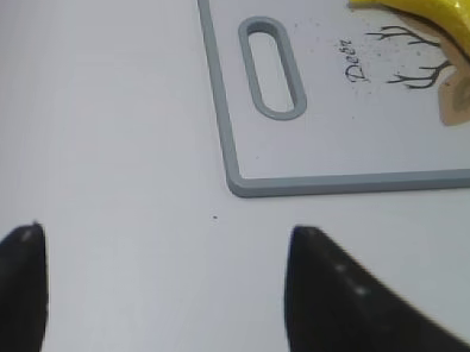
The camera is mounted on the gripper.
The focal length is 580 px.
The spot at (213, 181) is 0.0 in above the table.
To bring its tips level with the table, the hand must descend 8.6 in.
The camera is 13.1 in above the table.
